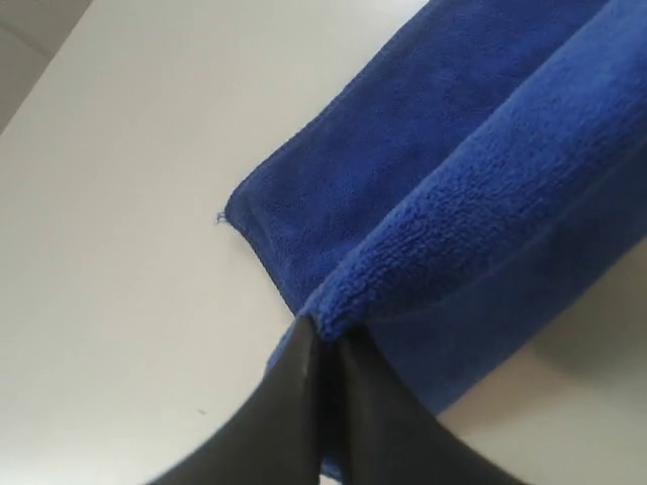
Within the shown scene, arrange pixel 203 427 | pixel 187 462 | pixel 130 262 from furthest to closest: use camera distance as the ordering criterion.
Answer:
pixel 130 262
pixel 203 427
pixel 187 462

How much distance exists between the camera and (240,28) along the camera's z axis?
0.38m

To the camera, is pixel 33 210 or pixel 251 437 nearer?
pixel 251 437

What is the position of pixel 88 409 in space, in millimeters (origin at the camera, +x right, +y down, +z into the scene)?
(-149, 121, 322)

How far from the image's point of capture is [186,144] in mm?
368

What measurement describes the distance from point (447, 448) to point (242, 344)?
0.24 m

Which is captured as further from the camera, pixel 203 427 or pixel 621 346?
pixel 203 427

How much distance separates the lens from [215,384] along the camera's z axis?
289 mm

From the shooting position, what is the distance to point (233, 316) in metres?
0.30

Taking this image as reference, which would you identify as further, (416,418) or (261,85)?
(261,85)

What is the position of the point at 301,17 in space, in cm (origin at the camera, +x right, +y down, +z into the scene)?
(-1.4, -14.5, 35.9)

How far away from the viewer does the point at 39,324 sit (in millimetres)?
368

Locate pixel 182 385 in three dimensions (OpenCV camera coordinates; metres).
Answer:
(-0.083, 0.099, 0.298)

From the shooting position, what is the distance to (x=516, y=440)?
0.715ft

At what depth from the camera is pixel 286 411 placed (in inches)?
3.03

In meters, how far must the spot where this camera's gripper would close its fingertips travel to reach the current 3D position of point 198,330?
0.21

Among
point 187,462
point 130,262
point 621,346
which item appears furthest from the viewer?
point 130,262

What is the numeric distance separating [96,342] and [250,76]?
213mm

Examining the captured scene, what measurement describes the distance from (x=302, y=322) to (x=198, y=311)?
0.22m

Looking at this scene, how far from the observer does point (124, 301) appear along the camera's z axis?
340mm

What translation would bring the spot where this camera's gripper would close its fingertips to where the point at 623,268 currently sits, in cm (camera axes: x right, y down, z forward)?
(13.0, -1.1, 10.0)

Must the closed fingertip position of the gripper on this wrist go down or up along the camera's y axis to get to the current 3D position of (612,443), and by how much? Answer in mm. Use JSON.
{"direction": "down", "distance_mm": 59}

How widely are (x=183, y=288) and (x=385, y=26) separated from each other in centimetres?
21.4

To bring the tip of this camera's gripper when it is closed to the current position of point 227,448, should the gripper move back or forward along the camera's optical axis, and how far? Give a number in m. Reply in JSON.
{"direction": "back", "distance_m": 0.052}

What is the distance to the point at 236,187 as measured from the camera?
33.3 cm

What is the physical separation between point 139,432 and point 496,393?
0.681 feet

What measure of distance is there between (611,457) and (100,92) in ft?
1.45
